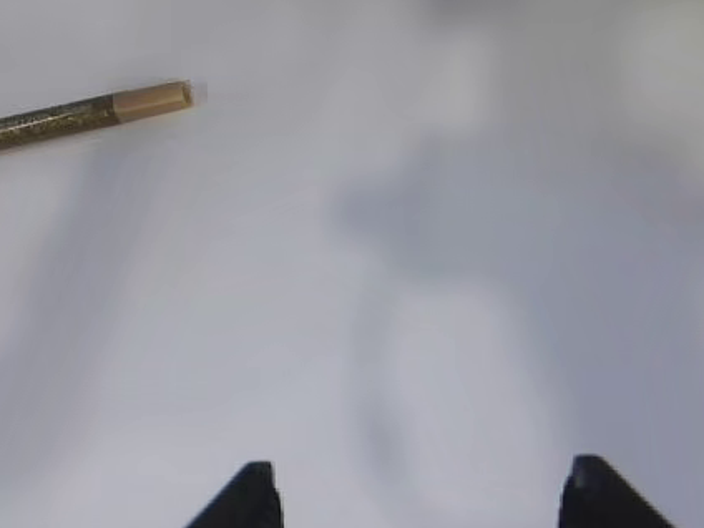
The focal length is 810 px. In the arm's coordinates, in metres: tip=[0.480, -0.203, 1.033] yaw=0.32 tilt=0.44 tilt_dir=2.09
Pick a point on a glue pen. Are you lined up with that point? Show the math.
Glue pen: at (55, 122)
Where the gripper would land: (457, 367)
Error right in the picture ≈ -0.183 m
Error up in the picture ≈ 0.113 m
Picture right, in the arm's axes = (cos(yaw), sin(yaw)) = (cos(0.32), sin(0.32)) = (0.949, 0.315)
Picture up, in the arm's axes = (-sin(yaw), cos(yaw)) = (-0.315, 0.949)
Move = error right × picture right + error up × picture up = -0.183 × (0.949, 0.315) + 0.113 × (-0.315, 0.949) = (-0.209, 0.050) m
Goal = tip + move = (0.480, -0.203) + (-0.209, 0.050) = (0.271, -0.153) m
Length of the move = √((-0.209)² + 0.050²) = 0.215 m
Lined up (within 0.02 m)? 0.215 ≥ 0.02, so no
